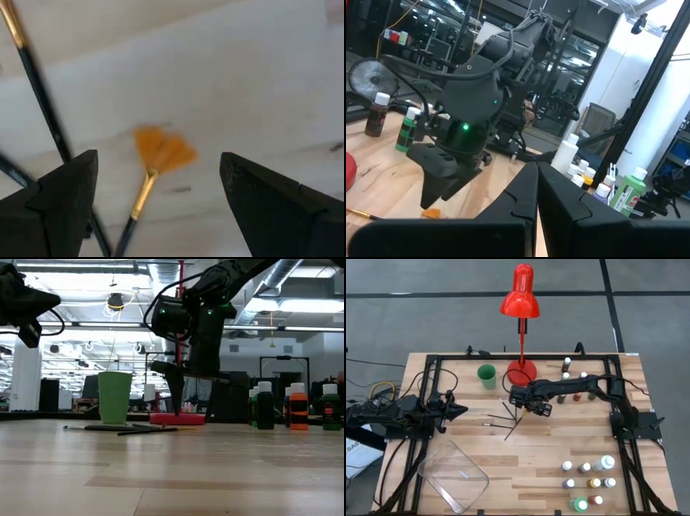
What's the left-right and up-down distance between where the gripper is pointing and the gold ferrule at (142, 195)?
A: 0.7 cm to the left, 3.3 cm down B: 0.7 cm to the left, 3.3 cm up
A
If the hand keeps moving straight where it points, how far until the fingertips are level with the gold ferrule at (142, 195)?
2.0 cm.
